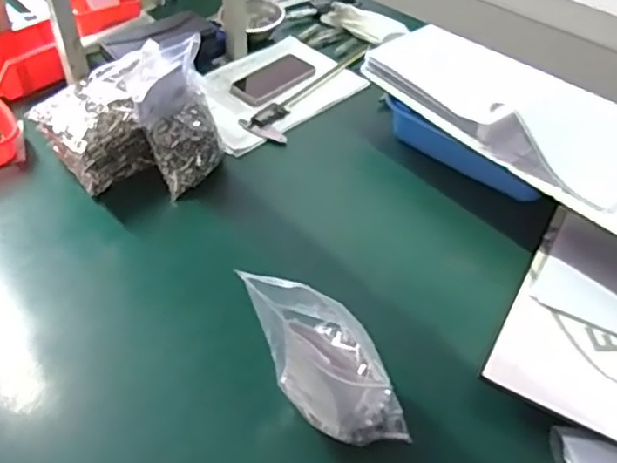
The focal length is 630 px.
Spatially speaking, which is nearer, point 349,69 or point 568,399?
point 568,399

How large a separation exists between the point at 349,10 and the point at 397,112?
358mm

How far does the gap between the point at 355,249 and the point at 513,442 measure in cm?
32.0

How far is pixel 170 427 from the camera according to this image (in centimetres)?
69.3

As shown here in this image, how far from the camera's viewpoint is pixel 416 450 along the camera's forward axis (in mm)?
700

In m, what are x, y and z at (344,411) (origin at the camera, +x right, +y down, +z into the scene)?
(0.030, 0.170, 0.622)

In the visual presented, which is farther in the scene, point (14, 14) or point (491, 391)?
point (14, 14)

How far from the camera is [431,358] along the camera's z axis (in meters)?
0.785

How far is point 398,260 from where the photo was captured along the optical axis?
917 millimetres

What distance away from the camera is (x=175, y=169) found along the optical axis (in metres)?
0.933

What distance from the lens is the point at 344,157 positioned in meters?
1.041

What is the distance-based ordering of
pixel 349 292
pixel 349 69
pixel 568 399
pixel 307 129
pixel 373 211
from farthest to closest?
1. pixel 349 69
2. pixel 307 129
3. pixel 373 211
4. pixel 349 292
5. pixel 568 399

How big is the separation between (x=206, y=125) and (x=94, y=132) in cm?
16.9

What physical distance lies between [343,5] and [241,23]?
0.242 m

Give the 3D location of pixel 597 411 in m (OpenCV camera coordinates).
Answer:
(0.293, 0.184, 0.720)

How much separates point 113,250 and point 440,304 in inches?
17.73

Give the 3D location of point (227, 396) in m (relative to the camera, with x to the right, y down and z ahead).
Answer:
(-0.095, 0.186, 0.723)

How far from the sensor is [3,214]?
3.002 feet

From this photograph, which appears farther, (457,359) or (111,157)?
(111,157)

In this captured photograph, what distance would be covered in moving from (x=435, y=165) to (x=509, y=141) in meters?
0.147

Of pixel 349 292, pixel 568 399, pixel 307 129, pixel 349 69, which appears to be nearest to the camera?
pixel 568 399

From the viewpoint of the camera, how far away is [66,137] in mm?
870

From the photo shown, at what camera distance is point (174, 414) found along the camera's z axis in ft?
2.309
